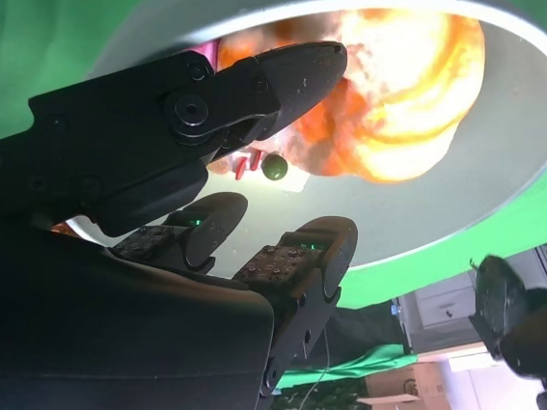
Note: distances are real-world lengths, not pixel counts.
How much distance lies between pixel (488, 199) and pixel (146, 173), point to point?

About 170 millimetres.

Where along the depth axis is pixel (419, 191), counting from the camera?

About 215 millimetres.

Estimate depth: pixel (142, 194).

About 74 millimetres.

Give me the direct distance from pixel (131, 99) to pixel (142, 194).

About 20 millimetres.

Camera-to-pixel (146, 173) range?

About 73 millimetres.

Pixel (273, 283) is how far from the camera?

About 102 millimetres.

Could you work out the distance between pixel (419, 191) and pixel (273, 283)?

About 144 millimetres.

Give me the depth of pixel (131, 99).

About 77 millimetres.

